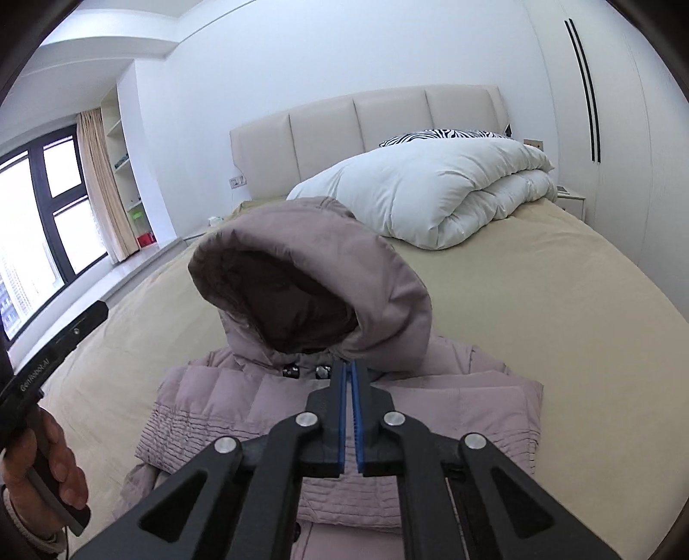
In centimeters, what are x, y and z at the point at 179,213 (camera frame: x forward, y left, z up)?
(179.5, 138.0, 70.6)

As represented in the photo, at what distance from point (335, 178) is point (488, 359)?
730 mm

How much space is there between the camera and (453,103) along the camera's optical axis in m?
1.231

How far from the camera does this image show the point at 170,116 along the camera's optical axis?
140.6 cm

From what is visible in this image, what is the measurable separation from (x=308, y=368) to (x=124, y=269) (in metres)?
2.108

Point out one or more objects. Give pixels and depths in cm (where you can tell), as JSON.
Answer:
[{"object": "folded white duvet", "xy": [431, 194], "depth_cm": 53.7}, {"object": "hood", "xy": [310, 276]}, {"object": "window", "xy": [30, 228]}, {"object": "jacket", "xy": [431, 414], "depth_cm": 20.9}, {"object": "zebra-print pillow", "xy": [439, 134]}, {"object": "cream headboard", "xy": [366, 121], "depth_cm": 138.0}]

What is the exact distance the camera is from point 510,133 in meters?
1.281

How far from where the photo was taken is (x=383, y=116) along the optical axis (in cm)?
134.7

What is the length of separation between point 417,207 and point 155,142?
6.969 ft

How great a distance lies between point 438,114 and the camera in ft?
4.215

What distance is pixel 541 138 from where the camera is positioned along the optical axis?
126.4 centimetres

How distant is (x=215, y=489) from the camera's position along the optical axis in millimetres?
49

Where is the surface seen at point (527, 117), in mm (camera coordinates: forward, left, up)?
(1208, -1297, 1290)

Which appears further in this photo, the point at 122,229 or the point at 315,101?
the point at 122,229

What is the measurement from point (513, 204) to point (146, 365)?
3.495 feet

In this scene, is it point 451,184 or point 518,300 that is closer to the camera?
point 518,300

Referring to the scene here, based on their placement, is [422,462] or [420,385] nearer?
[422,462]

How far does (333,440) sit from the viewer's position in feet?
0.249
